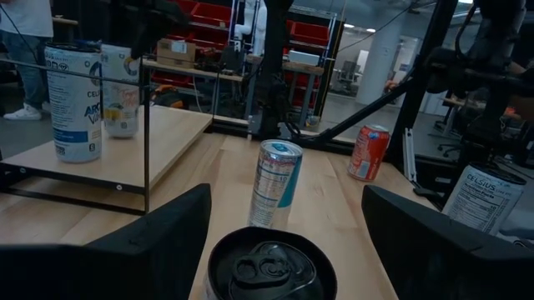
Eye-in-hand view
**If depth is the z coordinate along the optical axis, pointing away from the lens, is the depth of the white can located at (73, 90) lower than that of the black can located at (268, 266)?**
No

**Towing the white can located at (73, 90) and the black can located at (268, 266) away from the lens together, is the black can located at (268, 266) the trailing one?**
Yes

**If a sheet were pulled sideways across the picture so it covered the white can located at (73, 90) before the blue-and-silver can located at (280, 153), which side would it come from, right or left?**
Left

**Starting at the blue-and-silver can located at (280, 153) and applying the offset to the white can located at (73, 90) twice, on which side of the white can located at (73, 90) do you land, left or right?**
Left

